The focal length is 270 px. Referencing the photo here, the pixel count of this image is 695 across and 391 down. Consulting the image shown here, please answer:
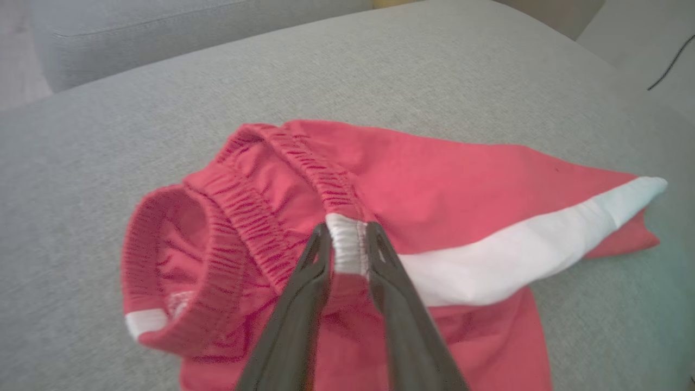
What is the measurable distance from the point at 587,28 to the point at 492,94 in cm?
81.4

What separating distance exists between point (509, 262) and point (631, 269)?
0.15 meters

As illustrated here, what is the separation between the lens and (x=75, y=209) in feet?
0.48

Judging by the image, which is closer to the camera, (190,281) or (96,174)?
(190,281)

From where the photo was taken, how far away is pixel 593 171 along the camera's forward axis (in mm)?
201

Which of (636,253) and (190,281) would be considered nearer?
(190,281)

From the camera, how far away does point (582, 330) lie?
0.517 ft

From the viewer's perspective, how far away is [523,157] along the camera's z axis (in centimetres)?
18.8

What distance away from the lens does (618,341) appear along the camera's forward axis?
0.16 metres

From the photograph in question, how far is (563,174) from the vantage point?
19.2 cm

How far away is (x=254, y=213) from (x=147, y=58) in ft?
1.35

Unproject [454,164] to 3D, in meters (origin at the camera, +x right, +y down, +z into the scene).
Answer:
(0.069, -0.027, 0.169)

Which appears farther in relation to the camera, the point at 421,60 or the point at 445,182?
the point at 421,60

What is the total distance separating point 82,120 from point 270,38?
188mm

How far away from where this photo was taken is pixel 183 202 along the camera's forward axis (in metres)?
0.12

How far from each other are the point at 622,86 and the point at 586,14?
0.53m

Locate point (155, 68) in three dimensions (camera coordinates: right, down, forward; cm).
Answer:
(-17.4, -12.6, 23.4)

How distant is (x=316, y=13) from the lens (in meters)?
0.48

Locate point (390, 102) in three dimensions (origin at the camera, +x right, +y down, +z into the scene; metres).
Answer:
(0.037, -0.090, 0.228)

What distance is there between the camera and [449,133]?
218 millimetres

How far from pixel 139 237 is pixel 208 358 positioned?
0.06 metres

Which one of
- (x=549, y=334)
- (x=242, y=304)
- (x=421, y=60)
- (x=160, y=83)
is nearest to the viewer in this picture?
(x=242, y=304)

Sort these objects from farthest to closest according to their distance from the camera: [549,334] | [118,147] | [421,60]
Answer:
1. [421,60]
2. [118,147]
3. [549,334]
